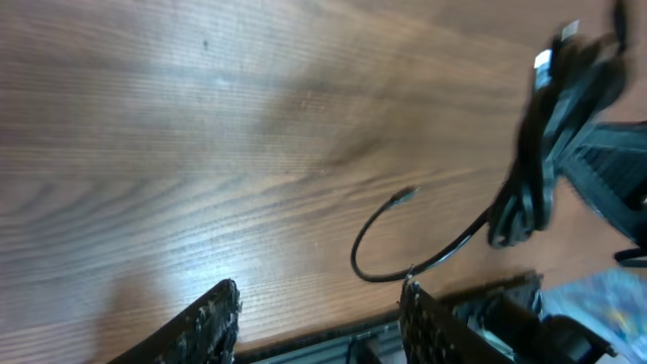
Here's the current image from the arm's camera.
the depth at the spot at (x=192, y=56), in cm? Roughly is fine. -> approximately 26 cm
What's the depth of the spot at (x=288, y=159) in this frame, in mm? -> approximately 321 mm
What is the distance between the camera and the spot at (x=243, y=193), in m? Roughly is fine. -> approximately 0.31 m
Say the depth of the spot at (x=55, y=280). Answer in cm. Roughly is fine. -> approximately 26 cm
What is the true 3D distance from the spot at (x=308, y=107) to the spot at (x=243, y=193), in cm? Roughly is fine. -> approximately 10 cm
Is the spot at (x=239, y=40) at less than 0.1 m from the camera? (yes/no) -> no
